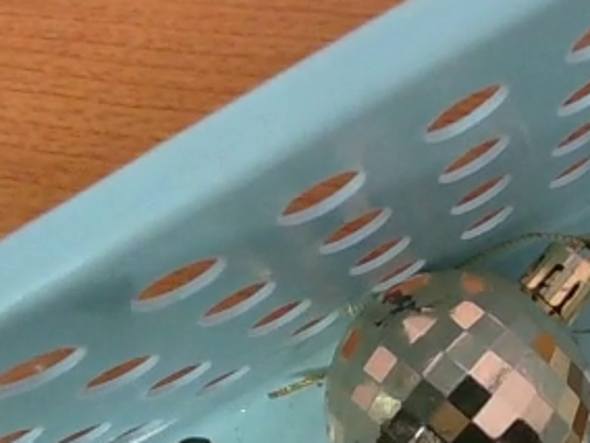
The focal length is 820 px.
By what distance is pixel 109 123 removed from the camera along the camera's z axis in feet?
0.51

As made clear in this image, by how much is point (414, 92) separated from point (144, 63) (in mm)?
99

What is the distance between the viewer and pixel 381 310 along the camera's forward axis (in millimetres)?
113

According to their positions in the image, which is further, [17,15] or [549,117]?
[17,15]

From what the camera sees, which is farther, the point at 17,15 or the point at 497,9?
the point at 17,15

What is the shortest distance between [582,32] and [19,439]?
0.236 ft

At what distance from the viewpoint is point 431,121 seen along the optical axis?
0.234ft

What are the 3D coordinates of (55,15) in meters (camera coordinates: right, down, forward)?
(-0.044, -0.038, 0.160)

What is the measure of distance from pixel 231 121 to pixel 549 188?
0.07 meters

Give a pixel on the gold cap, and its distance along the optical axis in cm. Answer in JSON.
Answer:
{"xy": [568, 273], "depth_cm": 11.7}

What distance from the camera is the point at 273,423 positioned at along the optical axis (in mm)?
139

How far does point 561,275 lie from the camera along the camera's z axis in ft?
0.39

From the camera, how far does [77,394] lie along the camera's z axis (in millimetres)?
90

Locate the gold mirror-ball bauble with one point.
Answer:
(460, 414)

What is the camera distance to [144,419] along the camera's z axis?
116 millimetres

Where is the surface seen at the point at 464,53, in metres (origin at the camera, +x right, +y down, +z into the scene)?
(0.013, -0.013, 0.062)

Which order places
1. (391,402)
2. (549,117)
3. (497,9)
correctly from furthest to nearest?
(391,402) > (549,117) > (497,9)

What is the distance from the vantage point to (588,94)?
0.287 feet

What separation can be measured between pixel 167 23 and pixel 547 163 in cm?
8.2
